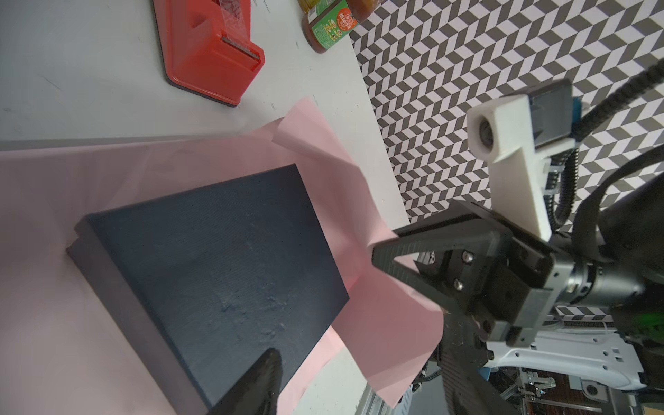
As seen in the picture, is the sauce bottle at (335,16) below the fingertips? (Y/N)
N.

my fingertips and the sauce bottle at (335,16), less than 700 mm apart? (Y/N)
Y

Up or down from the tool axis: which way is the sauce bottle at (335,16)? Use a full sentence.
In gripper coordinates, pointing straight at the sauce bottle at (335,16) requires the gripper to move up.

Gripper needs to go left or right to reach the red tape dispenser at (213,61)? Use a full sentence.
From the hand's current position, the red tape dispenser at (213,61) is to the left.

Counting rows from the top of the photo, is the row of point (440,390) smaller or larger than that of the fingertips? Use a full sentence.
The row number is larger for point (440,390).

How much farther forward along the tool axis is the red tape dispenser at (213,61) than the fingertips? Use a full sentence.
Measured along the approach axis, the fingertips are short of the red tape dispenser at (213,61) by 17.2 cm.

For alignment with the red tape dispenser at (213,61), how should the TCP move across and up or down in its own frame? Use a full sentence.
Aligning the claw with the red tape dispenser at (213,61) in the gripper frame takes 11.5 cm to the left and 11.1 cm up.

